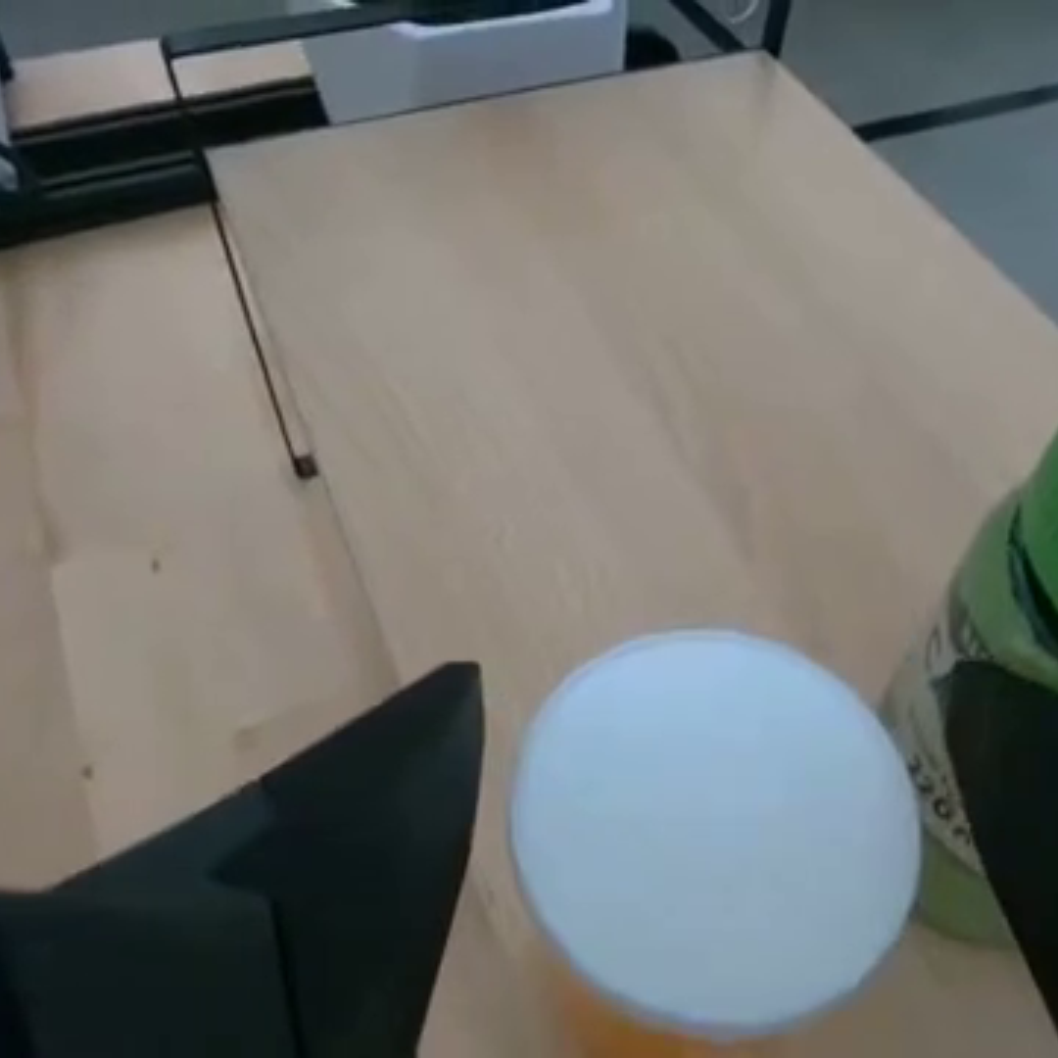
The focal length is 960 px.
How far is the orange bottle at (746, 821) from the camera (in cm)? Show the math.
Physical size ≈ 4.4 cm
Opposite edges: (523, 902), (904, 765)
Size in pixels = √((904 - 523)² + (902 - 765)²) = 405 px
Distance from the camera = focal length × physical size / size in pixels = 960 × 4.4 / 405 = 10.4 cm
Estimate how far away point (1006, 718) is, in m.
0.092
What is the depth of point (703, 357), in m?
0.244
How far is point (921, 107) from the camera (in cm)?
227.2
